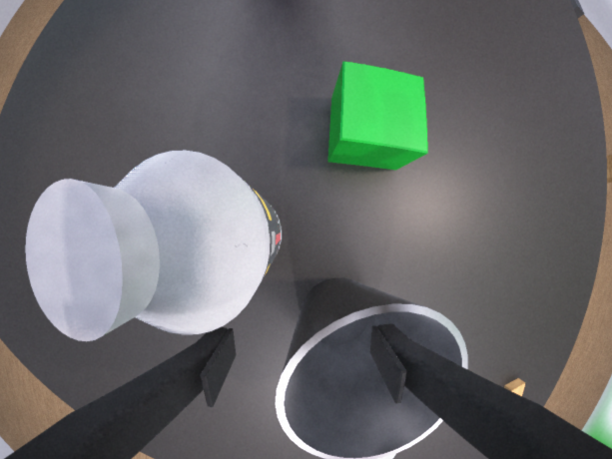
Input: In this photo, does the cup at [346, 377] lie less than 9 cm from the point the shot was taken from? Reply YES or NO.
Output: NO
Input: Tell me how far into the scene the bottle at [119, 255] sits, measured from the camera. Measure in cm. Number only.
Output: 3.4
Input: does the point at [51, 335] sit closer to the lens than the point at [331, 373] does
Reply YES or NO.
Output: NO
